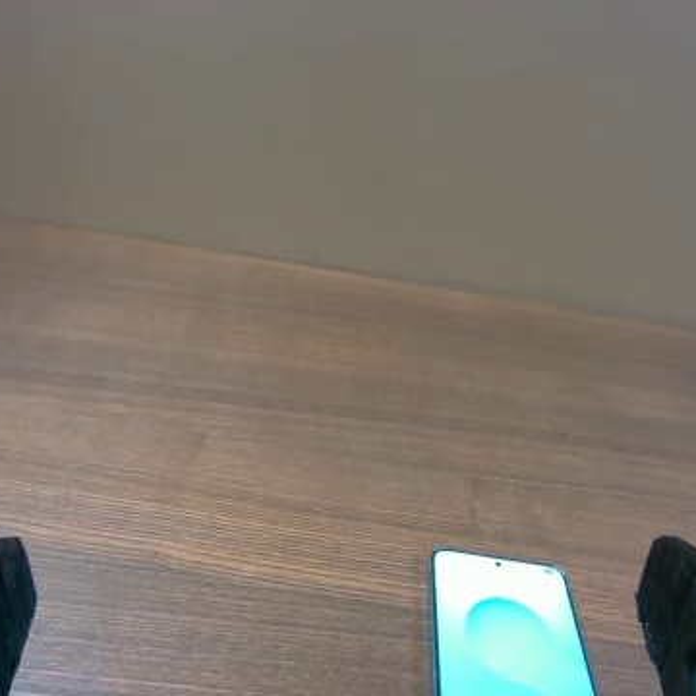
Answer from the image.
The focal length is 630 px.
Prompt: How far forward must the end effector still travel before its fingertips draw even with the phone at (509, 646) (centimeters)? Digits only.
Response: 12.1

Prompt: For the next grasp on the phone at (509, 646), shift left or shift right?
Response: right

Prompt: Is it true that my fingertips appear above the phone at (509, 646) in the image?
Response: yes

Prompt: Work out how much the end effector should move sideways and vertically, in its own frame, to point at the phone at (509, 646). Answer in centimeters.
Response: right 7.5, down 17.0

